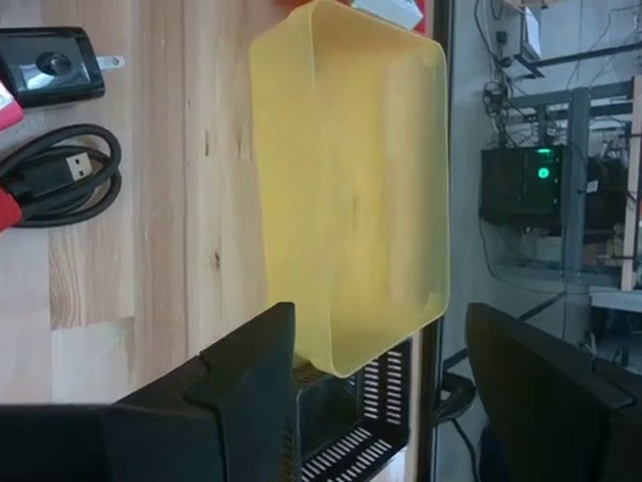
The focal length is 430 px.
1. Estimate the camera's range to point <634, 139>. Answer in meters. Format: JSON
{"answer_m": 2.440}
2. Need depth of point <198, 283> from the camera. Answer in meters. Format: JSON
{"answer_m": 0.293}
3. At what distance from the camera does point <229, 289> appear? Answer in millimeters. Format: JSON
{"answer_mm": 312}
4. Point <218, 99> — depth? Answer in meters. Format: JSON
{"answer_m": 0.295}
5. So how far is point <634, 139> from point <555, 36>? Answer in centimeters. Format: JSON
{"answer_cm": 91.3}
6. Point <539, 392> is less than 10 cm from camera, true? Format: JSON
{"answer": true}
